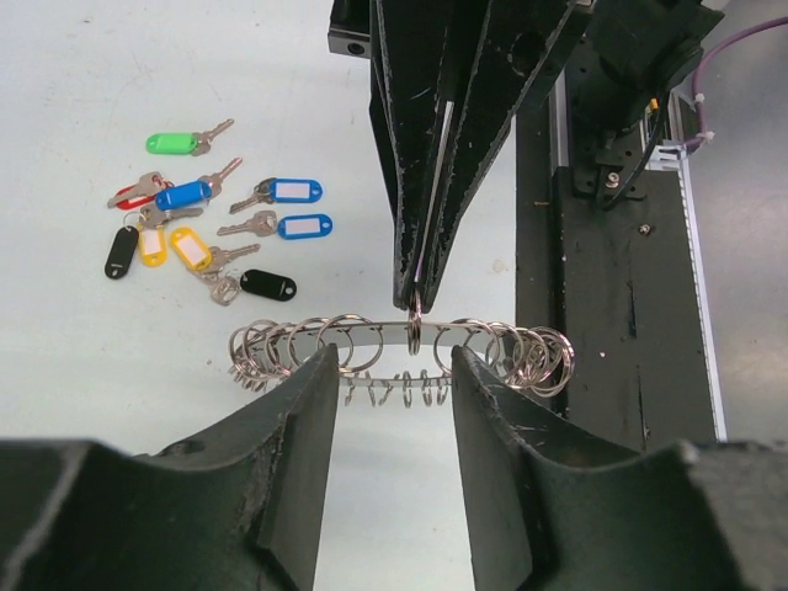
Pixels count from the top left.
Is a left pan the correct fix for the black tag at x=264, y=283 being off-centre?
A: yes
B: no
A

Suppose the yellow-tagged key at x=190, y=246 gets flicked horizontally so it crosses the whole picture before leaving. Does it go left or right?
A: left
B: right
B

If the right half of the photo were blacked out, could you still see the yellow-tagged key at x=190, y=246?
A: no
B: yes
B

